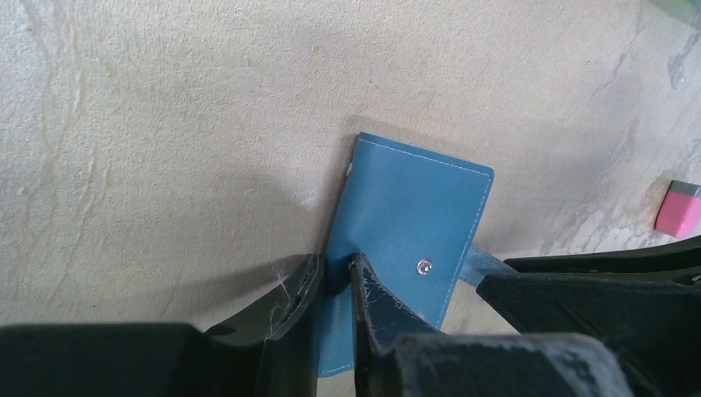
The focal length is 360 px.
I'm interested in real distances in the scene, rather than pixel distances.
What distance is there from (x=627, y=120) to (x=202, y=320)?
0.981 ft

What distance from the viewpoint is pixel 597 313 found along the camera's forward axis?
0.470 feet

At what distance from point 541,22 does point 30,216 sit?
22.4 cm

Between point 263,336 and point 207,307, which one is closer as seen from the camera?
point 263,336

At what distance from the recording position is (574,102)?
0.21 metres

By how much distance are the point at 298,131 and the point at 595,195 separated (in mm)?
241

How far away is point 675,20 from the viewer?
242mm

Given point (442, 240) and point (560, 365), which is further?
point (442, 240)

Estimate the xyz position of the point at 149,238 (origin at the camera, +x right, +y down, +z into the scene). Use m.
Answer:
(-0.069, 0.012, 0.118)

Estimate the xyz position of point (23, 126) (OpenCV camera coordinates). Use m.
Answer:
(-0.088, -0.020, 0.094)

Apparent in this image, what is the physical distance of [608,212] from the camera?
0.928 ft

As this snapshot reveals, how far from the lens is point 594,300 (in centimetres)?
14.4

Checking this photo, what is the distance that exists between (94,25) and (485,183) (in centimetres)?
15.6

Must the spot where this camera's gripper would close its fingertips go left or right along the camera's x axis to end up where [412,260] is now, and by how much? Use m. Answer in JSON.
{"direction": "right", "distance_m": 0.034}

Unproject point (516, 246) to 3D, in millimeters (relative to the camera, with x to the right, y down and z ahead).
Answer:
(105, 29, 231)

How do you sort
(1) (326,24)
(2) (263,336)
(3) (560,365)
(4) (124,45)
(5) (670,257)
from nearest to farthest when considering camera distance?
(3) (560,365) → (2) (263,336) → (4) (124,45) → (1) (326,24) → (5) (670,257)

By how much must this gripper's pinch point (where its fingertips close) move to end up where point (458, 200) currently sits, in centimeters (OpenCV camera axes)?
(5.5, -2.6, 1.5)

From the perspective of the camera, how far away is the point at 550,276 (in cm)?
15.7

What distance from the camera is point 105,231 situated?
111mm

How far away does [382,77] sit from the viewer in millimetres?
143

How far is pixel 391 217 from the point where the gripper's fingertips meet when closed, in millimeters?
29

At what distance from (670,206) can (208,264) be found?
15.83 inches

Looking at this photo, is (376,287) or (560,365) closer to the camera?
(560,365)

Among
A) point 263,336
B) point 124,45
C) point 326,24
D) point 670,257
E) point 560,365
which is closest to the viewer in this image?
point 560,365

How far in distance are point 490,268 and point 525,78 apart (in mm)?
101

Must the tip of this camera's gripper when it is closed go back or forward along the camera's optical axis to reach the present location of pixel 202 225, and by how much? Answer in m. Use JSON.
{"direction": "back", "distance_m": 0.022}

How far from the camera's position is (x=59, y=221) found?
0.10 metres
